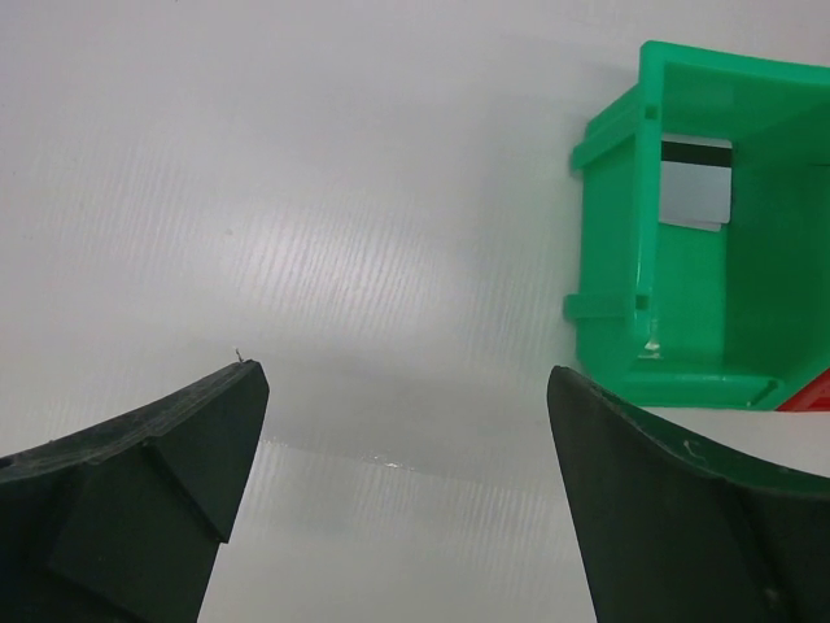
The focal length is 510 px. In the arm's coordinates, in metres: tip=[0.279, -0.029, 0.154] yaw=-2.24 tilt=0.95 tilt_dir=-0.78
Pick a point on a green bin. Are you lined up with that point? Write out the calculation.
Green bin: pixel (693, 317)
Where the gripper would land, going straight down: (377, 356)
Offset right in the picture: about 0.199 m
Offset up in the picture: about 0.025 m
Picture right, in the arm's axes = (cos(yaw), sin(yaw)) = (cos(-2.24), sin(-2.24)) = (-0.620, -0.784)
Picture up, in the arm's axes = (-sin(yaw), cos(yaw)) = (0.784, -0.620)
Move = offset right * picture right + offset up * picture up = 0.199 * (-0.620, -0.784) + 0.025 * (0.784, -0.620) = (-0.104, -0.172) m
Target = tip + move = (0.279, -0.029) + (-0.104, -0.172) = (0.175, -0.201) m
Length of the move = sqrt((-0.104)^2 + (-0.172)^2) = 0.201 m
Lined up (within 0.02 m)? 0.201 >= 0.02, so no
